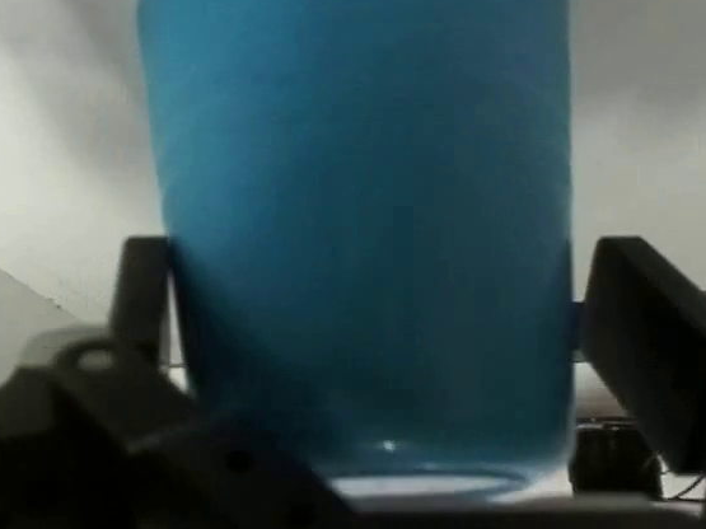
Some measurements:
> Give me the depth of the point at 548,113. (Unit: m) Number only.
0.146
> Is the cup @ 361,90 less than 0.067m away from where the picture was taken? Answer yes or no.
no
